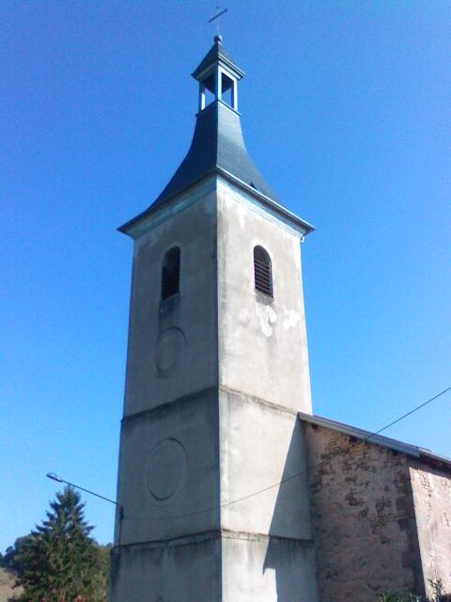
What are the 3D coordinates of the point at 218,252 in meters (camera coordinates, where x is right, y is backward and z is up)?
(-0.17, -14.14, 1.16)

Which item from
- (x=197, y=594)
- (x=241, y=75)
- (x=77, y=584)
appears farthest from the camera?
(x=77, y=584)

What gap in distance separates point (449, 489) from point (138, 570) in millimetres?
6841

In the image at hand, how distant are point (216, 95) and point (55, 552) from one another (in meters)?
32.2

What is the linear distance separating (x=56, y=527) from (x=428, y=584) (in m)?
35.9

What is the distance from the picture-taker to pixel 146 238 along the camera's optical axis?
16.8 metres

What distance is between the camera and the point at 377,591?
11398 mm

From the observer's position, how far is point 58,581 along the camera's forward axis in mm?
37156

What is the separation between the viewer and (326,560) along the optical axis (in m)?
12.5

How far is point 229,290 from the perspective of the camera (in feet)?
45.6

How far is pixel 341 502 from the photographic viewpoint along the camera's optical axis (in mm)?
12664

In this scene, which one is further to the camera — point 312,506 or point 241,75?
point 241,75

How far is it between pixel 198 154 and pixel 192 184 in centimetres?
244

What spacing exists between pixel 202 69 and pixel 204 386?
12337mm

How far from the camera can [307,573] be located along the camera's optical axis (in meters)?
12.4

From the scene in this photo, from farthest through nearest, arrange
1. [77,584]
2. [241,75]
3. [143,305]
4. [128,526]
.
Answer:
[77,584] > [241,75] > [143,305] > [128,526]

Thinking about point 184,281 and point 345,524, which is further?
point 184,281

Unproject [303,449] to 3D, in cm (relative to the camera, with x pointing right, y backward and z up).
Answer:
(183, -1390, -350)

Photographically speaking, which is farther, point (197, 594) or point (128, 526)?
point (128, 526)

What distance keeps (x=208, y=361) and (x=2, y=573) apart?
75541 millimetres

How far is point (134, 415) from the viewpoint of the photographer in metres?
14.3

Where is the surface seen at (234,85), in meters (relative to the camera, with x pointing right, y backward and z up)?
(0.30, -20.06, 7.36)

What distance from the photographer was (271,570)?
11.7 meters
